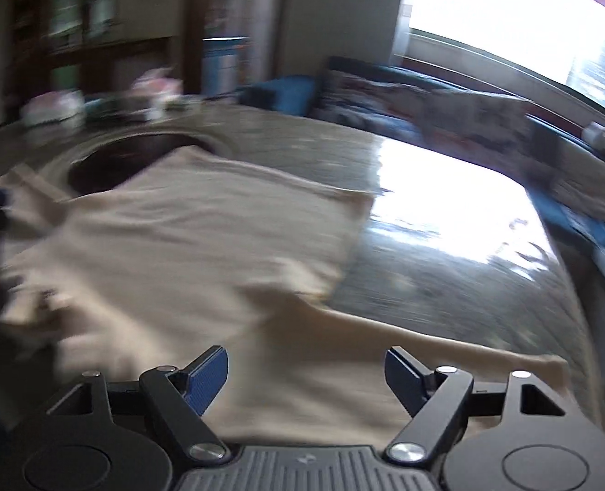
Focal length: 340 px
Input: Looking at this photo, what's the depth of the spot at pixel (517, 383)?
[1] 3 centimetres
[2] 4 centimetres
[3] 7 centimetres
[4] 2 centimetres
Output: 3
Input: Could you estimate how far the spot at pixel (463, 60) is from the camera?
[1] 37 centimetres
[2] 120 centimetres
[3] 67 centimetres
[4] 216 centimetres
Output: 4
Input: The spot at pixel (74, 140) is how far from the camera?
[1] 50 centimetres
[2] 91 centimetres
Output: 1
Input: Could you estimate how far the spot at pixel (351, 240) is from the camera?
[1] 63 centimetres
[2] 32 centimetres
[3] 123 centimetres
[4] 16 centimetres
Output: 2
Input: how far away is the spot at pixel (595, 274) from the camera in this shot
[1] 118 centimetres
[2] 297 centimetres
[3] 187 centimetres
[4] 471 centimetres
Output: 1
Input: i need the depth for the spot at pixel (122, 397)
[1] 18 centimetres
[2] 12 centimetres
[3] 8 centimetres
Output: 3
